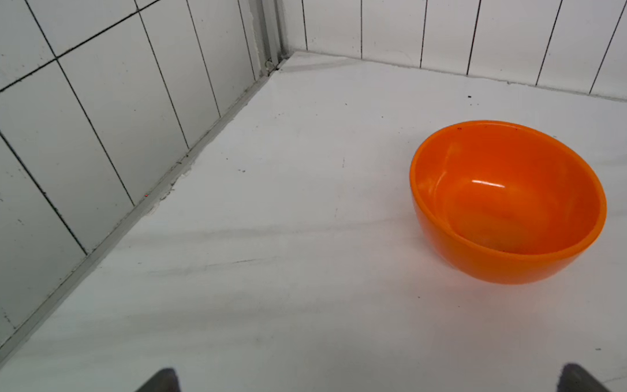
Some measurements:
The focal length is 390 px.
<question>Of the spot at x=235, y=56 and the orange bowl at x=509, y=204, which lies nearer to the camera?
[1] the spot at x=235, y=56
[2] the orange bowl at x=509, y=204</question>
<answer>[2] the orange bowl at x=509, y=204</answer>
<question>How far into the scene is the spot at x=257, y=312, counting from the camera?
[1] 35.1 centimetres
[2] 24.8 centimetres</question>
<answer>[2] 24.8 centimetres</answer>
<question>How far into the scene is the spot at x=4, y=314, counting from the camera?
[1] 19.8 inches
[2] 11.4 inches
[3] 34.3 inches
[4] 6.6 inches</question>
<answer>[2] 11.4 inches</answer>
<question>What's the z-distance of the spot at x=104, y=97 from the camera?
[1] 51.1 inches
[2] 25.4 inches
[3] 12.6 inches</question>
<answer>[3] 12.6 inches</answer>
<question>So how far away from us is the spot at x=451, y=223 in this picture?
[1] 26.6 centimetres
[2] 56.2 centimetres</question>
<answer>[1] 26.6 centimetres</answer>
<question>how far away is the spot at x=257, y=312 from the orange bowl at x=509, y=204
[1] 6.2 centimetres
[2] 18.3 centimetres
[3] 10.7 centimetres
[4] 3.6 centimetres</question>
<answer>[2] 18.3 centimetres</answer>
